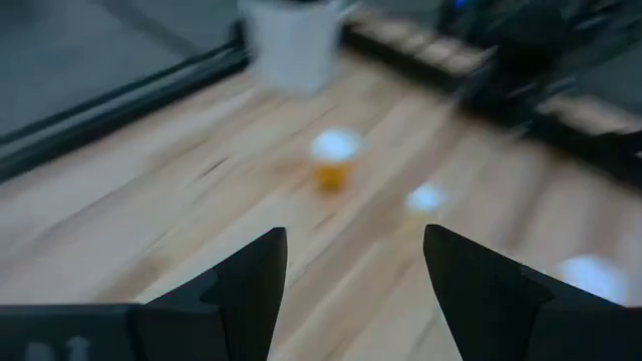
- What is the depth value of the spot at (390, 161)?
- The spot at (390, 161) sits about 441 millimeters away.
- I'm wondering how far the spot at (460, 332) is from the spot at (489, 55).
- Around 523 millimeters, point to point.
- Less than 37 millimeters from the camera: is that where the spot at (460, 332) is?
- nope
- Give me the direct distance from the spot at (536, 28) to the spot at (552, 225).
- The distance is about 255 millimeters.
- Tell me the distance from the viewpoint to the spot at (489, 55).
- It's about 495 millimeters away.
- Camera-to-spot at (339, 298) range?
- Roughly 316 millimeters from the viewpoint.
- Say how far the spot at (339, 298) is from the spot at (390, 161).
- Best guess: 203 millimeters.
